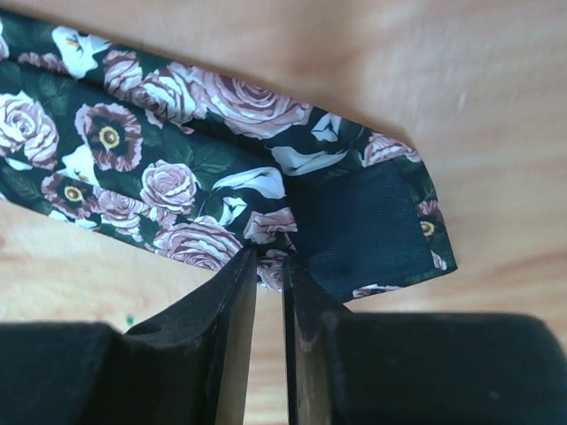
pixel <503, 203> camera depth (m) = 0.129
distance from pixel <503, 203> to pixel <99, 295> (m) = 0.172
pixel <473, 224> depth (from camera) (m) = 0.135
